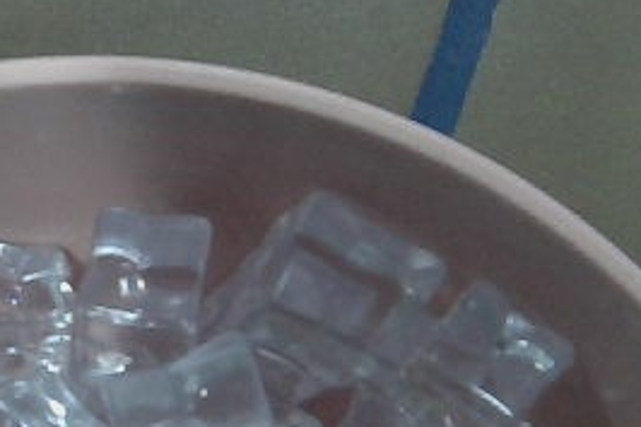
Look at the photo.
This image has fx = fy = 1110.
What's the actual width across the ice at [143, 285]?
2.0 cm

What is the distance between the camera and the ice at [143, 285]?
18.6 cm

